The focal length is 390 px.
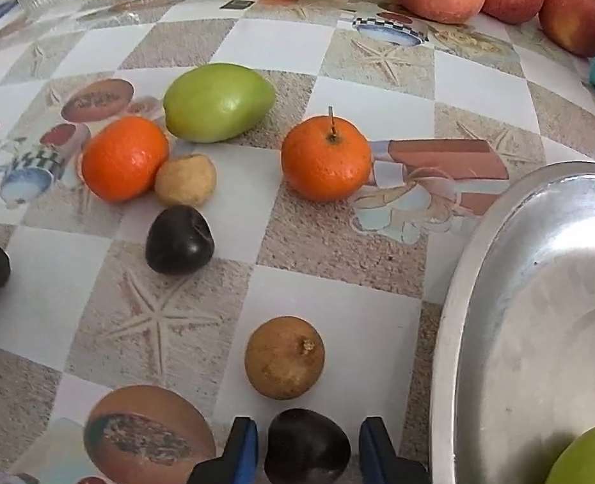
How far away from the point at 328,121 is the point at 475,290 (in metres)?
0.09

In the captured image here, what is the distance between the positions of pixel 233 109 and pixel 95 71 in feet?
0.48

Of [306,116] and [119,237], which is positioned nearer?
[119,237]

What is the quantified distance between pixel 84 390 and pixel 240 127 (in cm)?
13.0

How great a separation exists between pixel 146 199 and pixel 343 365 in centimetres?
11.4

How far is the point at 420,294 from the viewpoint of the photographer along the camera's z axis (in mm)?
147

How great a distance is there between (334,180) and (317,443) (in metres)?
0.09

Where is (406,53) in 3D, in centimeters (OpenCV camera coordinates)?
(6.8, -12.6, 22.9)

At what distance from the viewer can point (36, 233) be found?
0.17m

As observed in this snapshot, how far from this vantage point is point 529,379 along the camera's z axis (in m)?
0.13

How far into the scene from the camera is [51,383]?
0.422 feet

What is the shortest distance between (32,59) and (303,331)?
329 millimetres

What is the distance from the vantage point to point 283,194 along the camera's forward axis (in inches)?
6.72

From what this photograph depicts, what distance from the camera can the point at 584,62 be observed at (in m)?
0.27

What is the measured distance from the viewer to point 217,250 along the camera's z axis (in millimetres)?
157

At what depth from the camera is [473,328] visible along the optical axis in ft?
0.39

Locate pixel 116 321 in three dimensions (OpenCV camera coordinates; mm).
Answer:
(-72, 29, 142)

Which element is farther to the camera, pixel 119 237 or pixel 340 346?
pixel 119 237

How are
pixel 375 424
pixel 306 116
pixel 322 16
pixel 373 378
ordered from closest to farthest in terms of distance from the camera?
pixel 375 424
pixel 373 378
pixel 306 116
pixel 322 16

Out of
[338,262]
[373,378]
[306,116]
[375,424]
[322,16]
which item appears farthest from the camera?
[322,16]

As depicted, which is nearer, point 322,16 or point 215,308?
point 215,308

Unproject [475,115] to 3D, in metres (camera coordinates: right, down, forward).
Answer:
(0.099, -0.077, 0.201)

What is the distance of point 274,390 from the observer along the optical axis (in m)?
0.11
